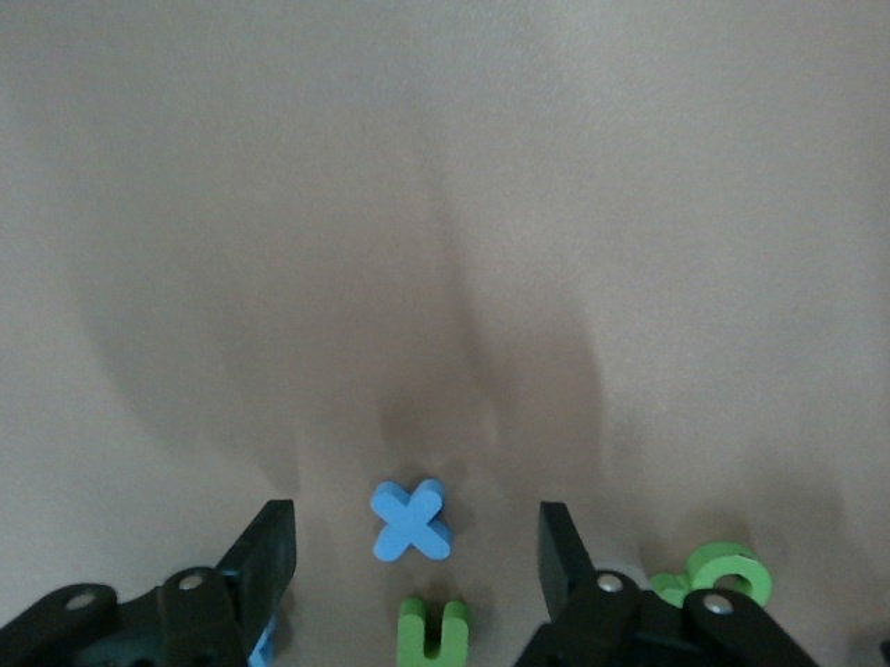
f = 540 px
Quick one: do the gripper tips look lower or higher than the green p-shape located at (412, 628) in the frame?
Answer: The gripper tips are higher in the frame.
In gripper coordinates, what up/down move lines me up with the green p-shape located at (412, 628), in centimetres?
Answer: Go 3.3 cm down.
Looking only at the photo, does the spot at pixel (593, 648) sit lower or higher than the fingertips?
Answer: In the photo, the spot at pixel (593, 648) appears lower than the fingertips.
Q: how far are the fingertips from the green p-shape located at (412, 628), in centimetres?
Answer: It's 3.3 cm.
